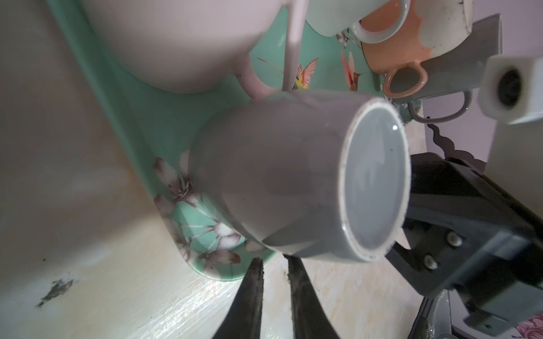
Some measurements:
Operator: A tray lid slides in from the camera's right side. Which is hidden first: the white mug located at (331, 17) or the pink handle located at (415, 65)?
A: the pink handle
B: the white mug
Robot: A
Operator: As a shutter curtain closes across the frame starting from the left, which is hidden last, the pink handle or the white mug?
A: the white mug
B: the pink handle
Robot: B
